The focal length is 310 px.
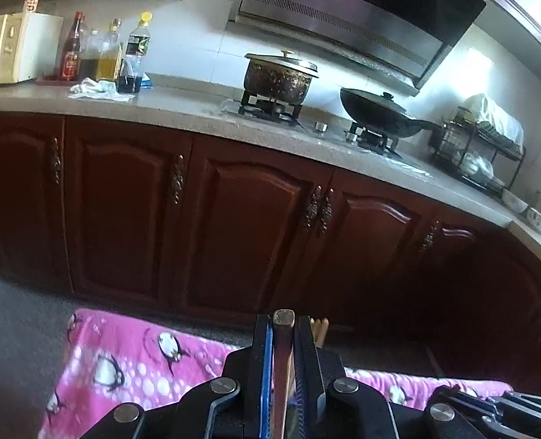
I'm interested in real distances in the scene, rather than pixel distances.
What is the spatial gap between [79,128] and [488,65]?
71.21 inches

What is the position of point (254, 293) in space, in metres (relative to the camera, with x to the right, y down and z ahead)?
(-0.058, 0.259, 1.072)

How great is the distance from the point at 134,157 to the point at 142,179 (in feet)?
0.23

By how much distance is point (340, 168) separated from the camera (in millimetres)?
872

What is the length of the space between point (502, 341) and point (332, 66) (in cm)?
131.9

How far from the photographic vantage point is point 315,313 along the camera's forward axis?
113.8 cm

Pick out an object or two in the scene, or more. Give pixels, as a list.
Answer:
- wooden chopstick (282, 392)

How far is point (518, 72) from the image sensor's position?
1.20m

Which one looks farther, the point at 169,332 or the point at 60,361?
the point at 60,361

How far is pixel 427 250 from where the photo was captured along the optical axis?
1032 mm

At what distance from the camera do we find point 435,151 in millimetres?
1418

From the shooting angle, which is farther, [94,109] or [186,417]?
[94,109]

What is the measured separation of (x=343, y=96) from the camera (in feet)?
3.49

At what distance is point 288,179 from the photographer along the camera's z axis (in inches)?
34.80

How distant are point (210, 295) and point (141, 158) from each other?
52.5 centimetres

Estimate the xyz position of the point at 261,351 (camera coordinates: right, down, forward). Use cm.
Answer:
(-0.3, 4.2, 9.4)

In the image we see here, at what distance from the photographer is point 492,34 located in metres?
1.10

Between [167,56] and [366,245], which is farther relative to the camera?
[167,56]
